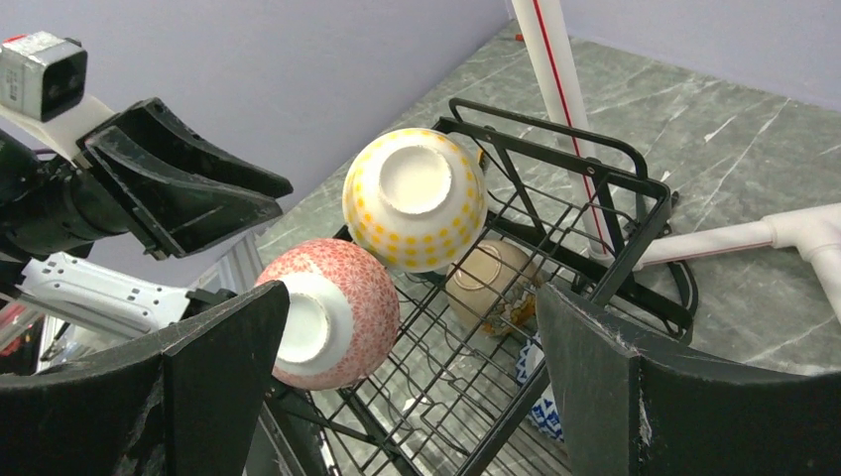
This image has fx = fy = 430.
Query: I need the approach-axis distance from the fingertips to the dish rack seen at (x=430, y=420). A rough figure will do. Spell it out.
Result: three inches
Query: The blue-white bowl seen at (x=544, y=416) sits on which side of the fingers, left or right?
Result: right
Query: The blue-white bowl: still ahead of the fingertips after they advance 1 inch in the direction they face? (Y/N)
Result: Y
